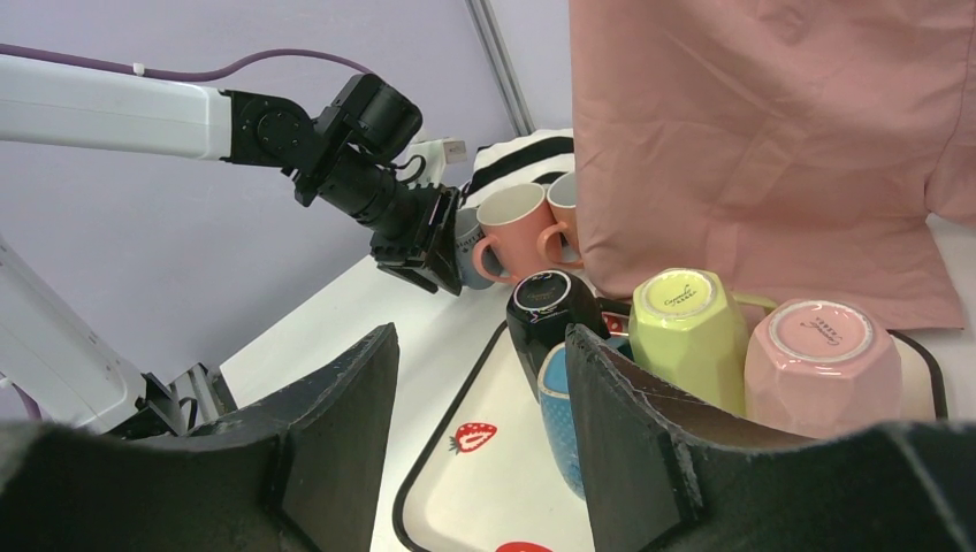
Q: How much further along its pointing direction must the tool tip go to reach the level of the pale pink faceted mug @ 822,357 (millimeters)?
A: 49 millimeters
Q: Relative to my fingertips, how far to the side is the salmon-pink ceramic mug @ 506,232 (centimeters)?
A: Right: 2.4 centimeters
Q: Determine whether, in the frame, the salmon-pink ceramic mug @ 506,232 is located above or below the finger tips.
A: Above
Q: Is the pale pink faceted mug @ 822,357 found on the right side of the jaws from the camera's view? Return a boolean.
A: True
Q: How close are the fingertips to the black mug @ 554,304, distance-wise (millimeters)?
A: 228 millimeters
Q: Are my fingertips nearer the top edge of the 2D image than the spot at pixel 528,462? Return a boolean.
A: True
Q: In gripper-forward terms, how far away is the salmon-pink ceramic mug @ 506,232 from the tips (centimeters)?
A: 28.8 centimeters
